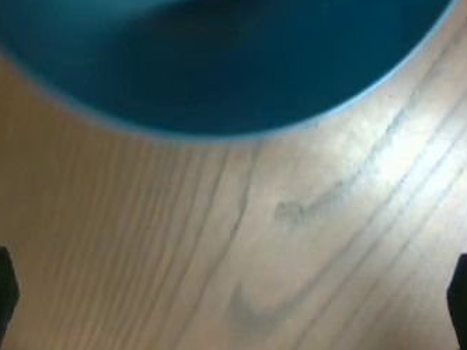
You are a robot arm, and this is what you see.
The blue bowl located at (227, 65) sits 4 inches from the gripper's fingertips.
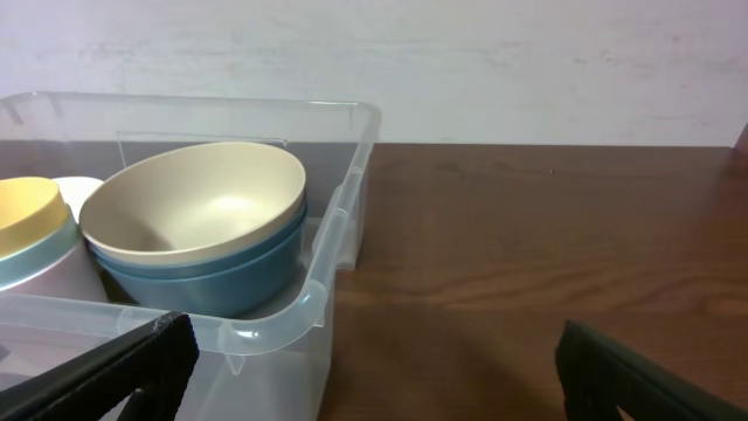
The blue bowl located at (222, 294) sits 8 inches from the gripper's fingertips.
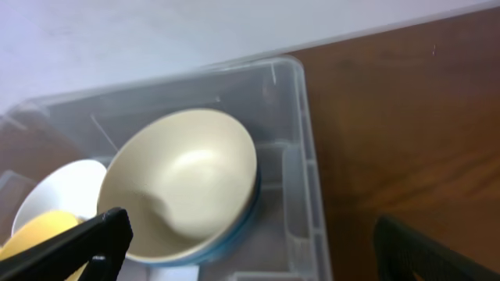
The bowl located at (181, 179) sits 9 inches from the gripper's fingertips.
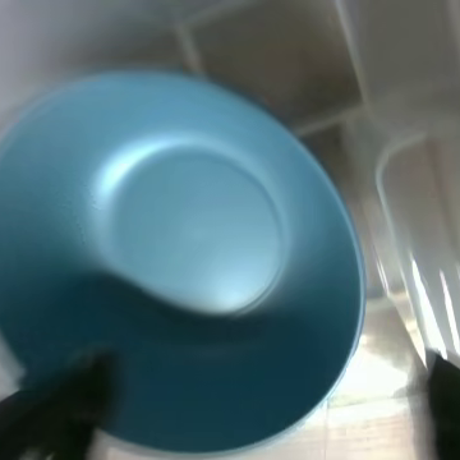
The blue bowl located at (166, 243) sits 5 inches from the gripper's fingertips.
